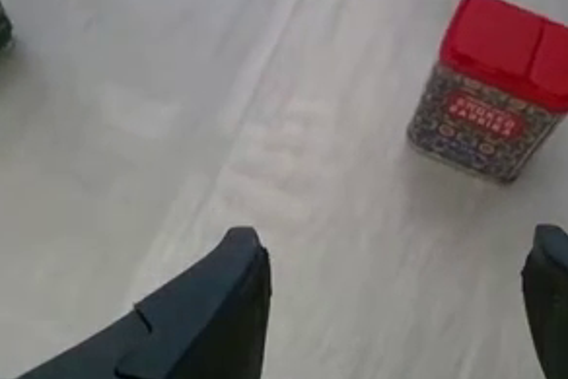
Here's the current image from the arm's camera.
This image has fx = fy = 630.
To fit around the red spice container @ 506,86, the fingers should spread 60 millimetres.
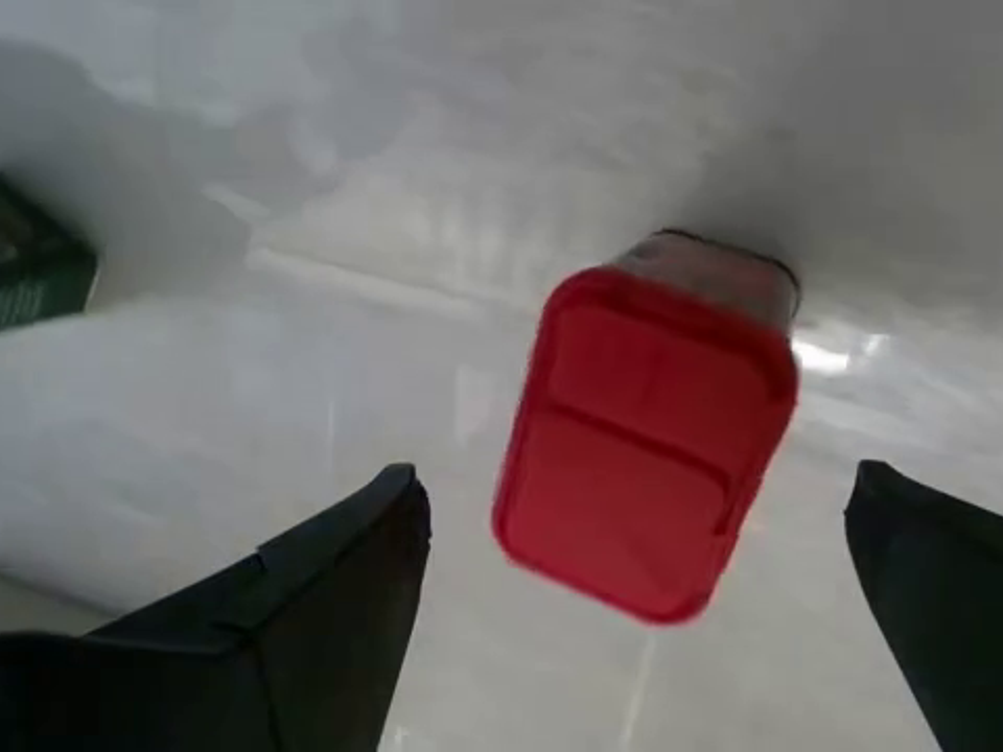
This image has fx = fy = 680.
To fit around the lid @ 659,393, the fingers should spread 38 millimetres.
